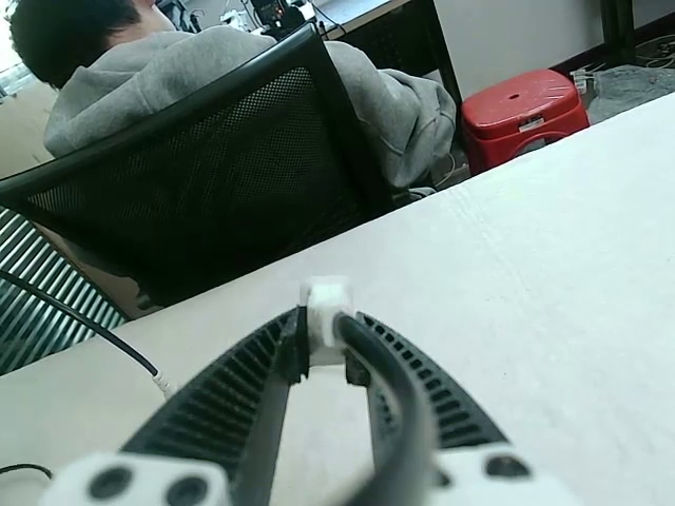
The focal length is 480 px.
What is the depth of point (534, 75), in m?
0.970
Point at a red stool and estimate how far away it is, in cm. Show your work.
Pixel: (522, 105)
Edge pixels: (464, 138), (577, 90)
Apparent size = sqrt((577 - 464)^2 + (138 - 90)^2) = 123 px
Physical size ≈ 23.1 cm
Depth = focal length * physical size / apparent size = 480 * 23.1 / 123 = 90.1 cm
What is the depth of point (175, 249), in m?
0.612
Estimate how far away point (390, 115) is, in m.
0.578
